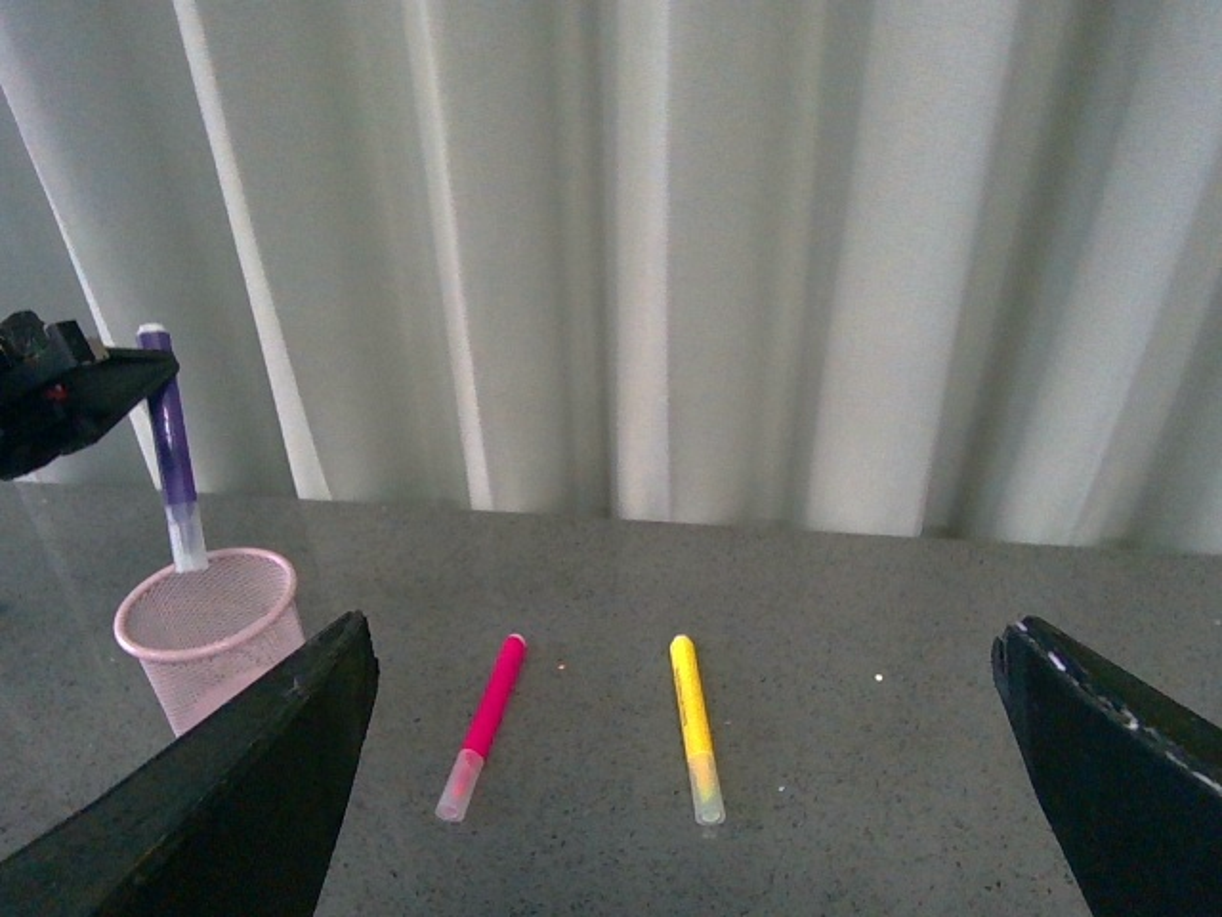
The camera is 34.8cm above the work surface.
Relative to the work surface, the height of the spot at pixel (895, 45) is 36.2cm.
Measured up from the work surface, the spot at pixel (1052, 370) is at 14.5cm.
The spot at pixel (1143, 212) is 26.3cm above the work surface.
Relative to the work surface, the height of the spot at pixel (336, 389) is 11.3cm.
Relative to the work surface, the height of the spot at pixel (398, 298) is 18.2cm.
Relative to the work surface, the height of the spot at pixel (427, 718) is 0.0cm.
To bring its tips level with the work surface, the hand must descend 28.2cm.
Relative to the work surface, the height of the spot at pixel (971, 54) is 35.6cm.
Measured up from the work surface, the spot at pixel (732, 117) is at 32.1cm.
